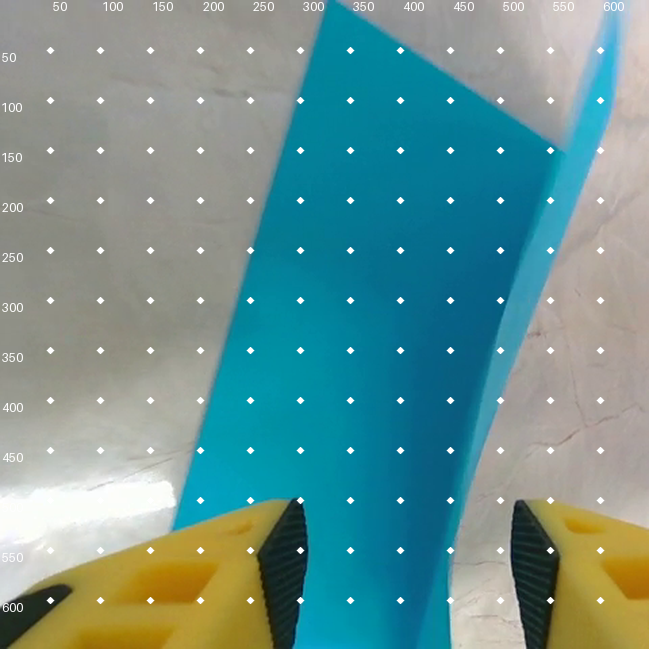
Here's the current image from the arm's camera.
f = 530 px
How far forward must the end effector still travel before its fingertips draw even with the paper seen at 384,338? 6.8 centimeters
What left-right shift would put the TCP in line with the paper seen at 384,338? left: 0.6 centimeters
